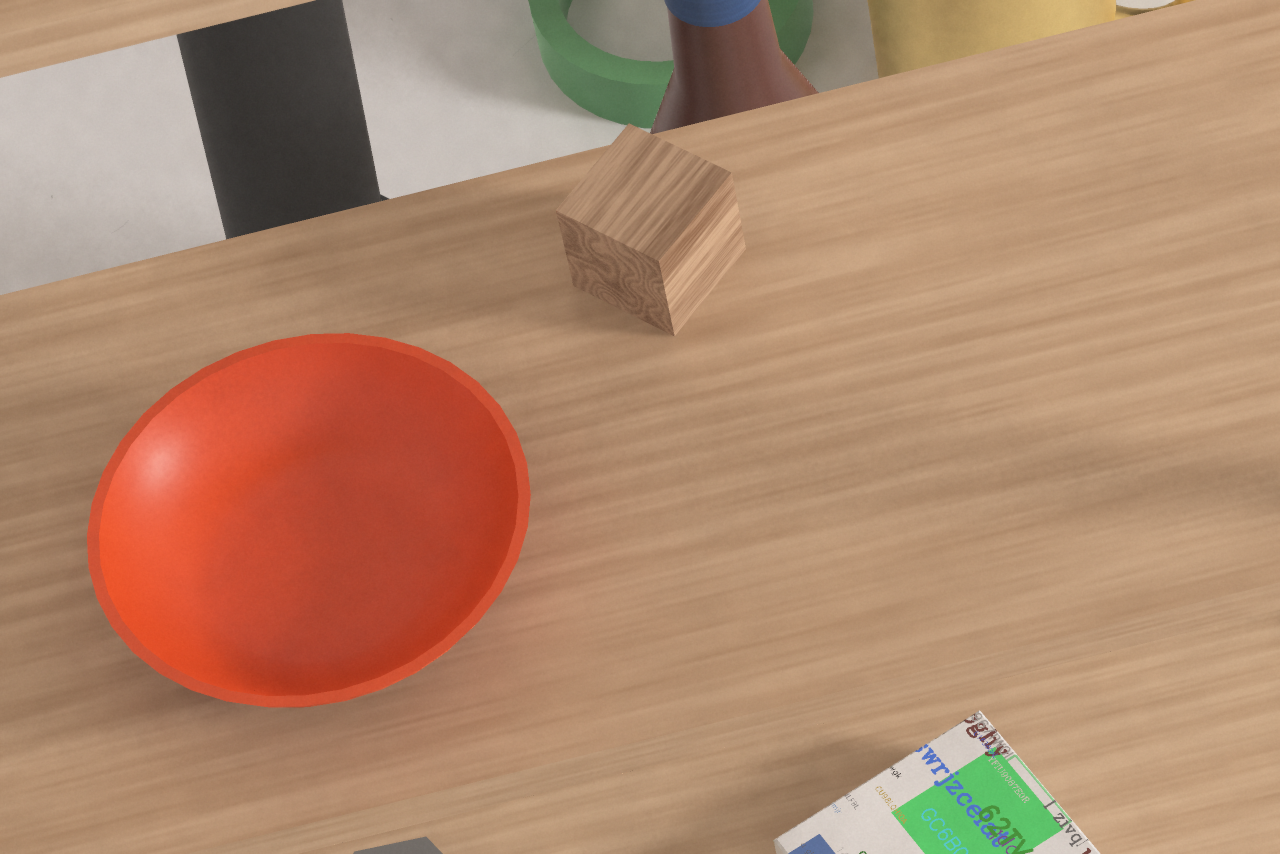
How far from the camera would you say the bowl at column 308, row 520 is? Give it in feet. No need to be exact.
4 feet
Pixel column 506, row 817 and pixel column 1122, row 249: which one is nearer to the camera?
pixel column 1122, row 249
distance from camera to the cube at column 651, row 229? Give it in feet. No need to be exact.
4 feet
